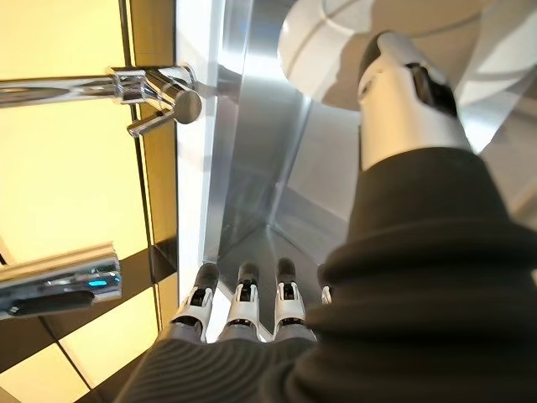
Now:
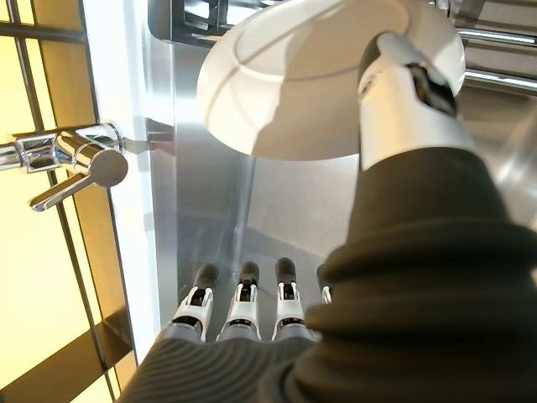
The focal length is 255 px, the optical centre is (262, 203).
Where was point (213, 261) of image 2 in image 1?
[252, 210]
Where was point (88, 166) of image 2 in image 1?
[172, 103]
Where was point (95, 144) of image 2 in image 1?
[176, 85]
